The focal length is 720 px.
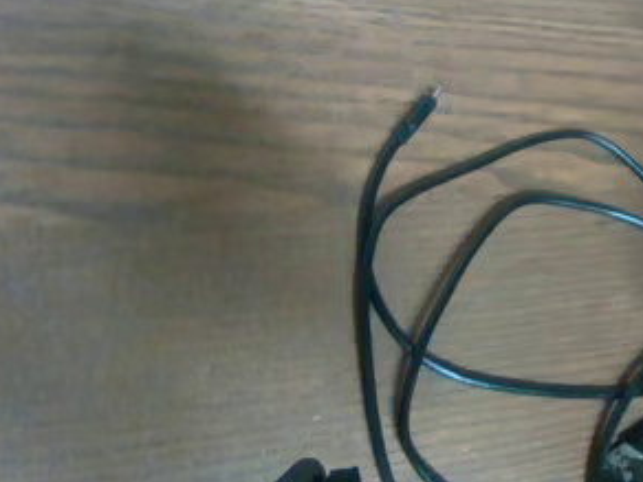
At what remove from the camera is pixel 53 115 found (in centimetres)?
29.2

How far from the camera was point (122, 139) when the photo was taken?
29.3cm

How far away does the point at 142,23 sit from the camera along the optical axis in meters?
0.310

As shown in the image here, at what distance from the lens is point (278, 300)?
281mm

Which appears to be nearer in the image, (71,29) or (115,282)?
(115,282)

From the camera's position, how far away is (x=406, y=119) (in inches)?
12.36

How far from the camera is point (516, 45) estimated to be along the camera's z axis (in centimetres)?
33.7

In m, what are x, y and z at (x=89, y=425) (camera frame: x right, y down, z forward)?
(-0.075, 0.062, 0.259)

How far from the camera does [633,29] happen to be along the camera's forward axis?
35.3 cm

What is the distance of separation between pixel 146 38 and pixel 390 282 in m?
0.138

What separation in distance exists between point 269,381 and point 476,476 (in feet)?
0.285

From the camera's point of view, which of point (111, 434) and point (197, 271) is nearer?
point (111, 434)

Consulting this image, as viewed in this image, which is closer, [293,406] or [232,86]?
[293,406]

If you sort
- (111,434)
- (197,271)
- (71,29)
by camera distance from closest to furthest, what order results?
1. (111,434)
2. (197,271)
3. (71,29)

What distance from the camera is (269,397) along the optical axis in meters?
0.270

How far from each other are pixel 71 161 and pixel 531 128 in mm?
192

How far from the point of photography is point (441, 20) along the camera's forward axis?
33.4 cm

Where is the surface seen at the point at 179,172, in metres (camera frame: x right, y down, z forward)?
(-0.052, -0.026, 0.292)

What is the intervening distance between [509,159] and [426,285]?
0.073 metres

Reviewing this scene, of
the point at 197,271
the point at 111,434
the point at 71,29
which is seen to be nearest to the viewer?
the point at 111,434

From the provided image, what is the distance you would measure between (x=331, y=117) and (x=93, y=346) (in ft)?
0.418

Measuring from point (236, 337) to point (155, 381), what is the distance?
0.031m

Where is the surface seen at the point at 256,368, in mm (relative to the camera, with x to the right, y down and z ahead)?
(-22, 47, 272)
